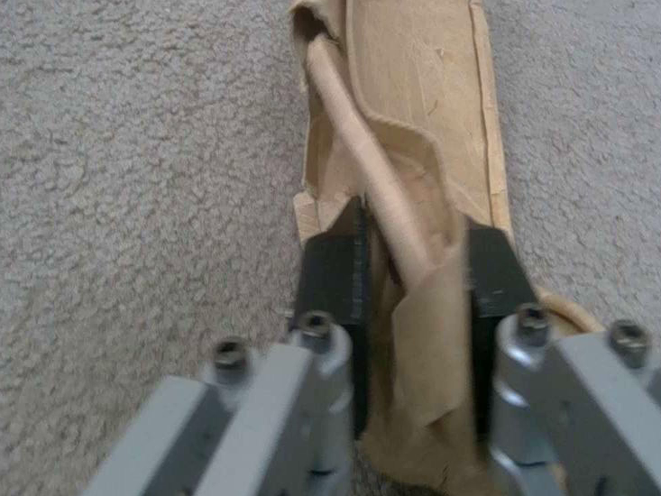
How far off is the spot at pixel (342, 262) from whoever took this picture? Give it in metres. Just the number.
0.101
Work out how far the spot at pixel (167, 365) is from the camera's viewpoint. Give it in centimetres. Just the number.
13.7
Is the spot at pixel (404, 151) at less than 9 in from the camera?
Yes
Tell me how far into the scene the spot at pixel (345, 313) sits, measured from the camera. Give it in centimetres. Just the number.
8.8
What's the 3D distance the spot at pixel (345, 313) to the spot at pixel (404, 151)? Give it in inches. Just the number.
1.8
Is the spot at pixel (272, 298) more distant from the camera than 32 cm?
No
